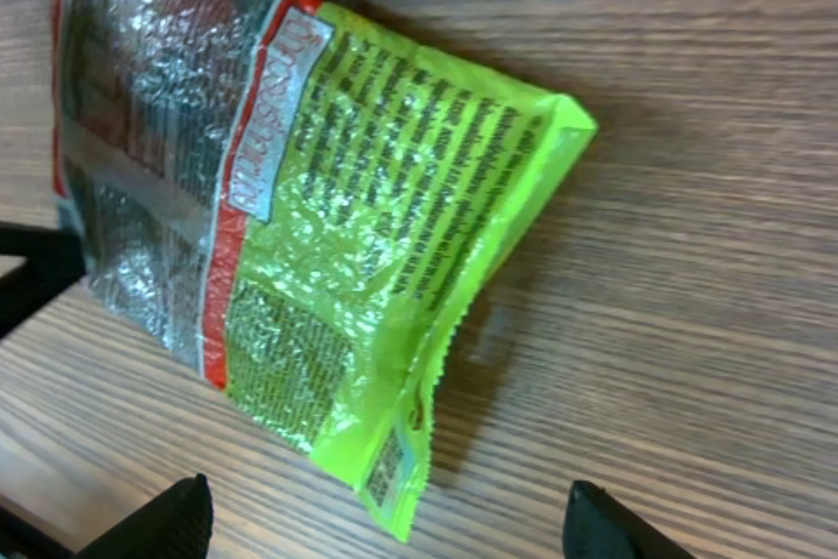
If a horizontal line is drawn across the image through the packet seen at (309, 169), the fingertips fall below it.
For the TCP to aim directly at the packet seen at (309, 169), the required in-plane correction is 0.019 m to the left and 0.043 m up.
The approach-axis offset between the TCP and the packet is 0.067 m.
